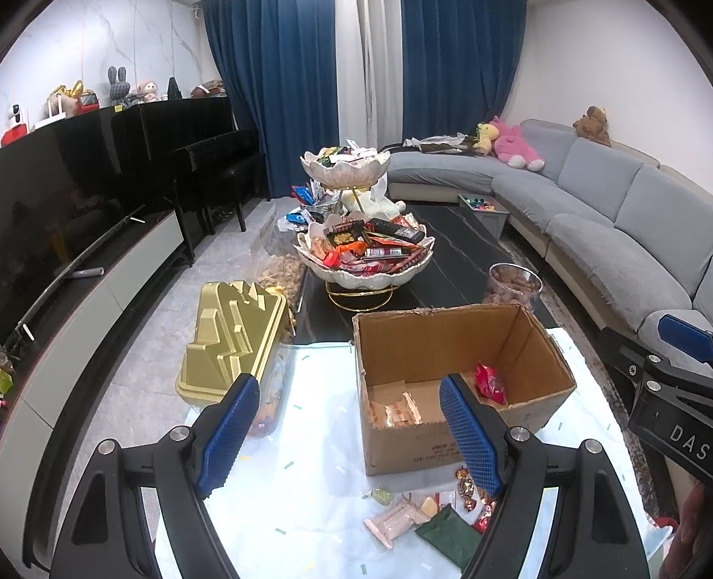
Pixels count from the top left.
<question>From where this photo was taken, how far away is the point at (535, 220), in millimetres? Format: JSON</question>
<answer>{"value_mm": 1222}</answer>
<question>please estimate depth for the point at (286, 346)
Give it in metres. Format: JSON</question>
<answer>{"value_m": 0.433}</answer>
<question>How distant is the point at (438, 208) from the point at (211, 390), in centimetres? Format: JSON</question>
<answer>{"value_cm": 99.1}</answer>
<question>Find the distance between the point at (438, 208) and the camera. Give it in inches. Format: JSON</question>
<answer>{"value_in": 40.7}</answer>
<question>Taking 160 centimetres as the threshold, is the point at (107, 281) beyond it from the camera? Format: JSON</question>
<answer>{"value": false}</answer>
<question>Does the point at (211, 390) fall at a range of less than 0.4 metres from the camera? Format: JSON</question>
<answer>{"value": true}</answer>
